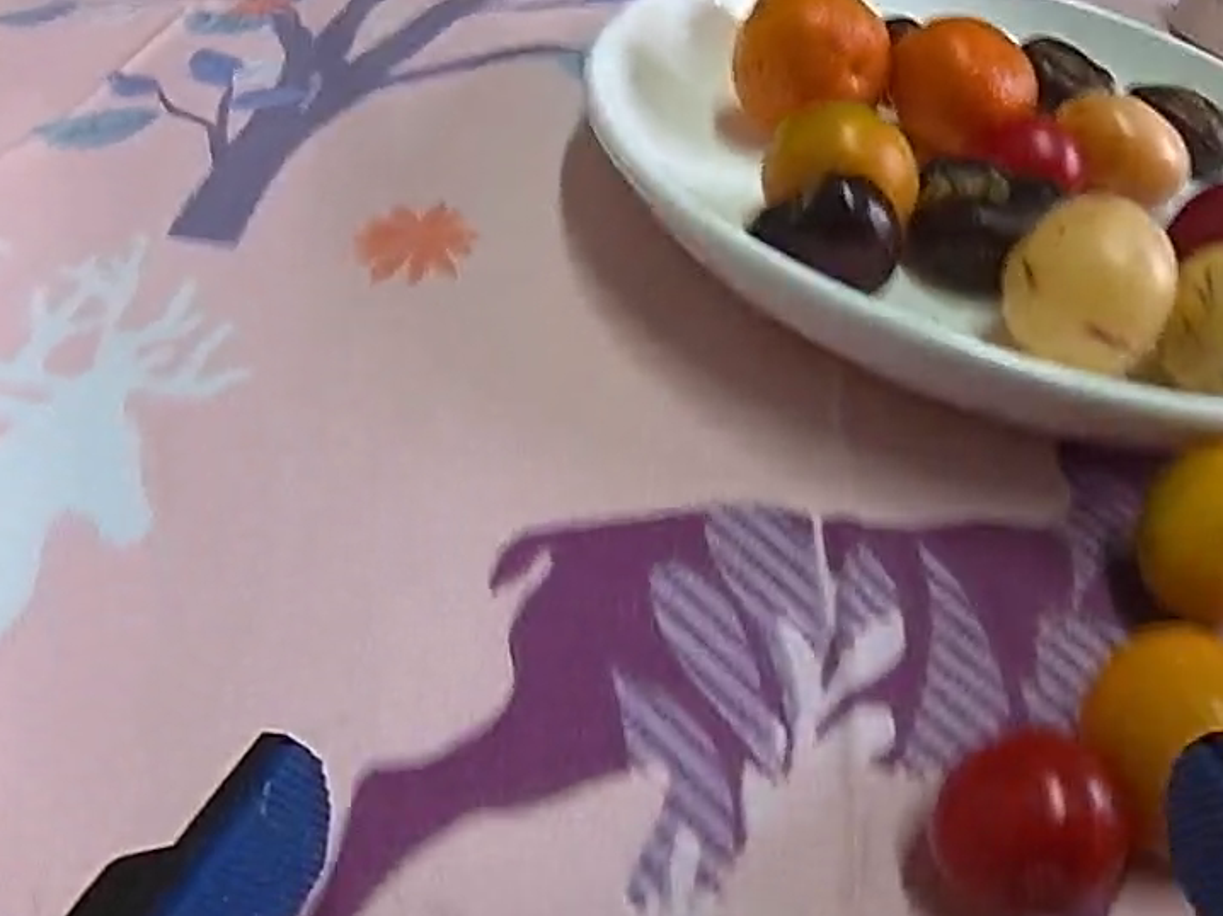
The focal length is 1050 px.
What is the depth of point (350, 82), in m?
0.312
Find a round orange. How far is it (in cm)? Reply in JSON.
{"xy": [1171, 685], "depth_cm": 14.8}
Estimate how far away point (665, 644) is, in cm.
17.7
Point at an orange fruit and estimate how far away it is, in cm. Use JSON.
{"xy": [811, 40], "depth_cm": 26.5}
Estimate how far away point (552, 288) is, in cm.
24.2
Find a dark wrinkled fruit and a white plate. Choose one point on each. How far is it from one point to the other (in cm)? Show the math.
Dark wrinkled fruit: pixel (840, 230), depth ≈ 21.2 cm
White plate: pixel (660, 62), depth ≈ 29.5 cm
Offset in the image plane ≈ 8.4 cm
Depth offset = 29.5 - 21.2 = 8.3 cm
Straight-line distance = sqrt(offset in the image plane^2 + depth offset^2) = sqrt(8.4^2 + 8.3^2) = 11.8 cm
